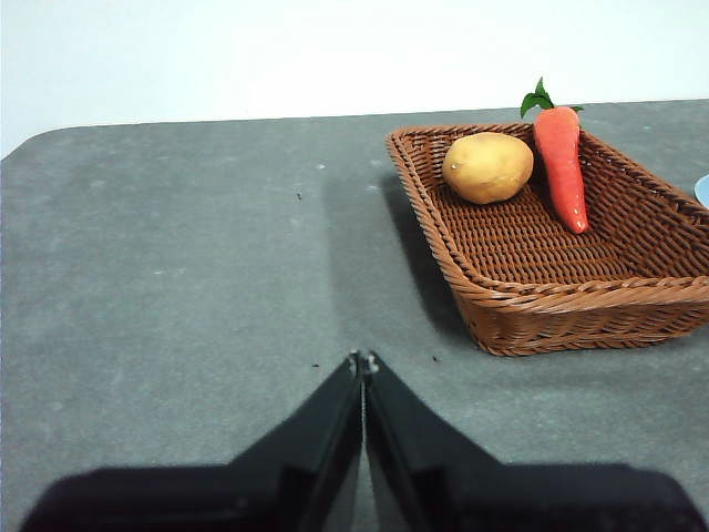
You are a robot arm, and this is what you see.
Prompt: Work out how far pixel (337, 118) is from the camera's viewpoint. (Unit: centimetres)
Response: Roughly 73.7 cm.

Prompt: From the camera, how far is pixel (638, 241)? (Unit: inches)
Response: Close to 14.9 in.

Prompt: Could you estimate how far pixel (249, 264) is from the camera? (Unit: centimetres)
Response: 40.2 cm or so.

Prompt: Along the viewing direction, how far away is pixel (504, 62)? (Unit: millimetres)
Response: It's 739 mm away.

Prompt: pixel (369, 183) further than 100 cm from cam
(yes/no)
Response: no

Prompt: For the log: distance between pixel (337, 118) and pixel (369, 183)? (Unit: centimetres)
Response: I'd say 24.2 cm.

